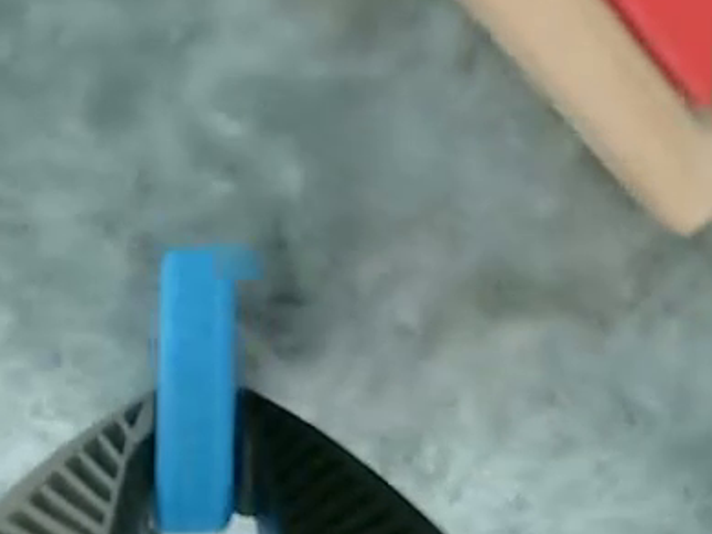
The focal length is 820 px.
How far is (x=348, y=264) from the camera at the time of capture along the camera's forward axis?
4.55 inches

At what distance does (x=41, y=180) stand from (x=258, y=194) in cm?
2.8

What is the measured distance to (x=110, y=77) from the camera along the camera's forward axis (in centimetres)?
9.7

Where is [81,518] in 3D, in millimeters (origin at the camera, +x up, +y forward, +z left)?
(-30, 94, 33)

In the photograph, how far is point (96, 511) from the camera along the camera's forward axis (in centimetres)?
9.6

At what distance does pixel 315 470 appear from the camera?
0.355ft

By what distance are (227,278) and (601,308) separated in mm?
58

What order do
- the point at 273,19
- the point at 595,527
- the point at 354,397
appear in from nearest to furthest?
the point at 273,19
the point at 354,397
the point at 595,527

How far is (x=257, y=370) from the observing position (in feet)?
0.392

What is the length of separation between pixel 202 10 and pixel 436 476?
8.1 cm

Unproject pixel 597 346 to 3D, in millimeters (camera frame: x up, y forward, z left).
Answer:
(-12, 131, -37)

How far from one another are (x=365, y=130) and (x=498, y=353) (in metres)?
0.042

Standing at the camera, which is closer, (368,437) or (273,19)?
(273,19)

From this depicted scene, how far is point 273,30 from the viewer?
0.099 meters

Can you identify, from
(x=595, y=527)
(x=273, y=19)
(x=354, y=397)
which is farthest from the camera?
(x=595, y=527)

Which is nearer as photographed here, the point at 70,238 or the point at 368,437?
the point at 70,238

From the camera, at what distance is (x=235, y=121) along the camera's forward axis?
0.103 m

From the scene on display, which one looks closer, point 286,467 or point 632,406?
point 286,467

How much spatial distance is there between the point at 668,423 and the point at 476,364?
37 mm

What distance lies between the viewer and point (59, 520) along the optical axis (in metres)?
0.094

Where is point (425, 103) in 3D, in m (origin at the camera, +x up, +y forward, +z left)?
(0.021, 0.108, -0.009)

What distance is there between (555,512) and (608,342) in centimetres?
3.4

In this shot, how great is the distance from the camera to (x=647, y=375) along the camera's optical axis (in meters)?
0.136
